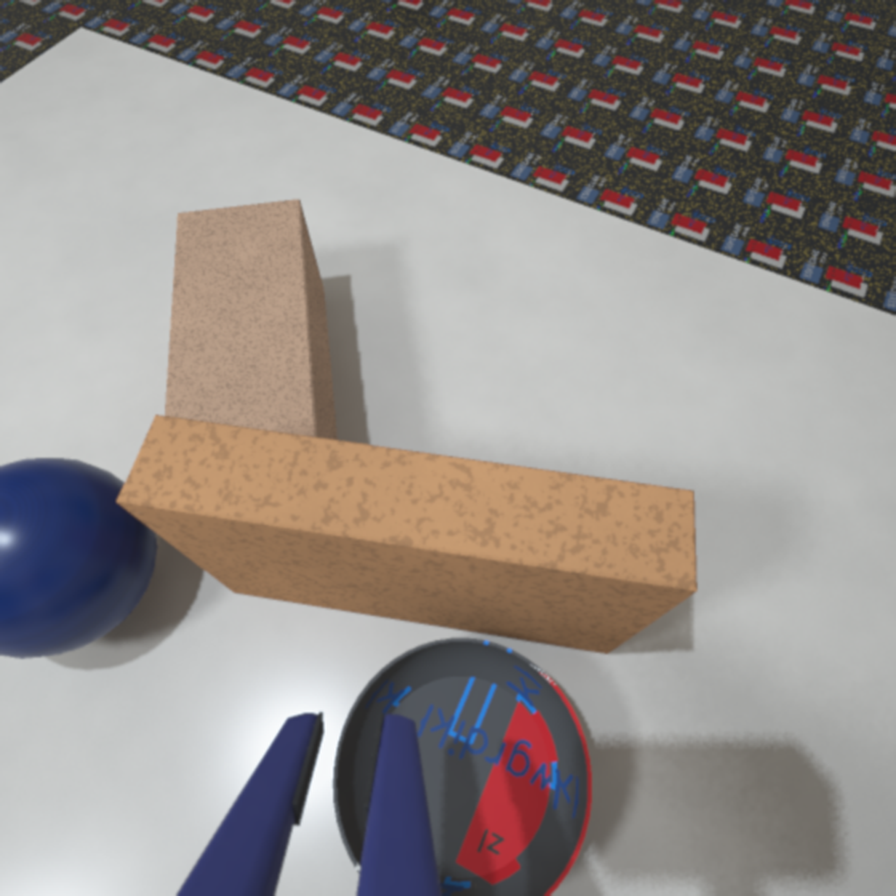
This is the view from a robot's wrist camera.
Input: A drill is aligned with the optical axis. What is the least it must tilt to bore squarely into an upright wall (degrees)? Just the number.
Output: 62
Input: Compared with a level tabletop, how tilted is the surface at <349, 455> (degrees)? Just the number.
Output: 0
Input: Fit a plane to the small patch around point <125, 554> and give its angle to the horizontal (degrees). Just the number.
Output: 75
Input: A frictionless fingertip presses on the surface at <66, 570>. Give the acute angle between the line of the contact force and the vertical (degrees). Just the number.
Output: 50
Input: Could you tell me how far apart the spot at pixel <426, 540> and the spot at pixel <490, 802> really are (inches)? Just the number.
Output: 4.4
